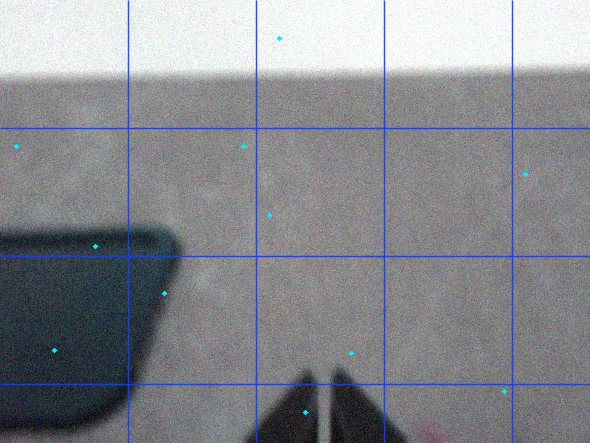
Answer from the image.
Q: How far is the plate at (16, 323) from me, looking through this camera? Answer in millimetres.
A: 320
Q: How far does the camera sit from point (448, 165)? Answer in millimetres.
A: 479
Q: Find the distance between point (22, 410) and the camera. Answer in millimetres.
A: 265
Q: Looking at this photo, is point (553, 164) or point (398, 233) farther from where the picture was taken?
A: point (553, 164)
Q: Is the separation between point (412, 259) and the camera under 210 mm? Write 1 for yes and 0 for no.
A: 0
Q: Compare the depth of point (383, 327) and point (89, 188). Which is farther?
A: point (89, 188)
